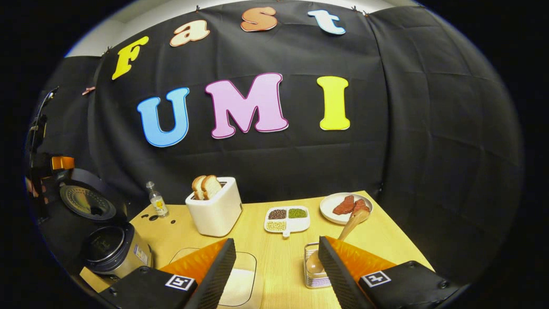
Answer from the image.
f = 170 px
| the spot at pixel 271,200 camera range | 33.6in. |
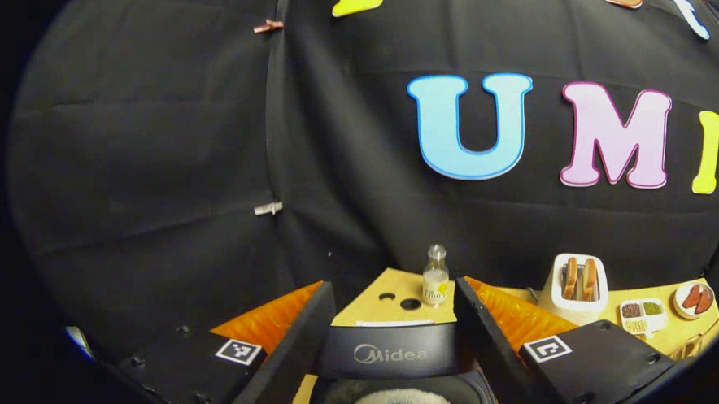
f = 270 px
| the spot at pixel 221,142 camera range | 28.2in. |
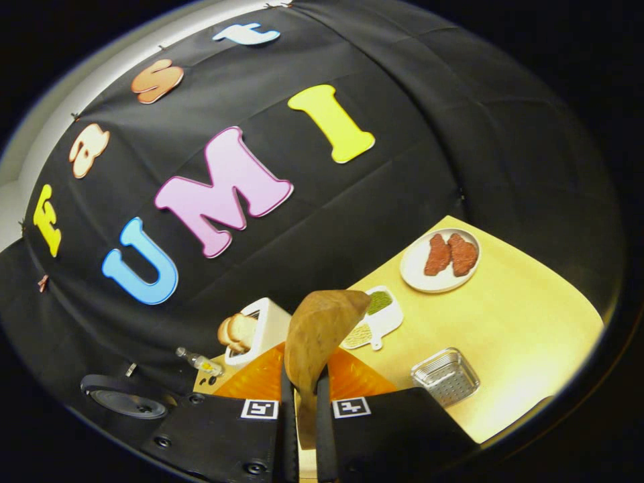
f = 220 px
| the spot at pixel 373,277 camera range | 24.0in. |
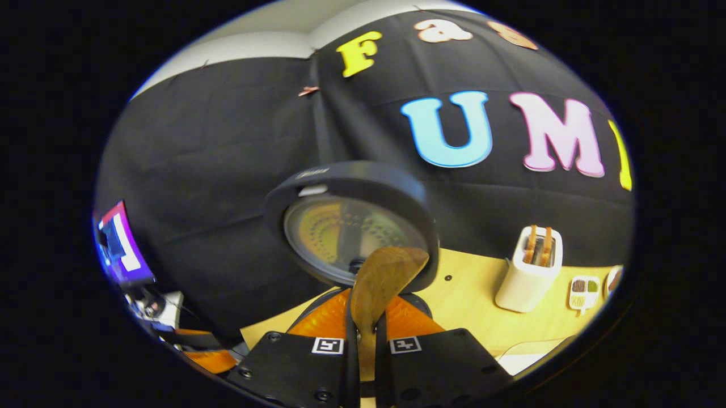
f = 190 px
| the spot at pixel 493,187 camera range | 20.3in. |
